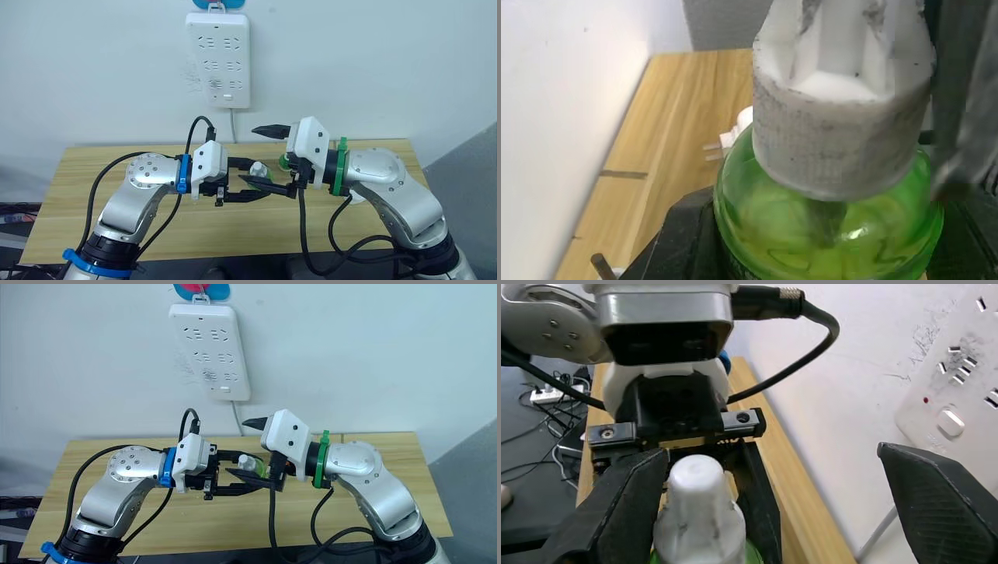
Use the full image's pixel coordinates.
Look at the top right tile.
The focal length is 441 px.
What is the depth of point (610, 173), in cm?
41.8
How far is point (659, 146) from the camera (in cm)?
43.6
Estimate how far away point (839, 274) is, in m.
0.068
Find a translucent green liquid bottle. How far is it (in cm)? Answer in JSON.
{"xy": [827, 259], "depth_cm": 6.8}
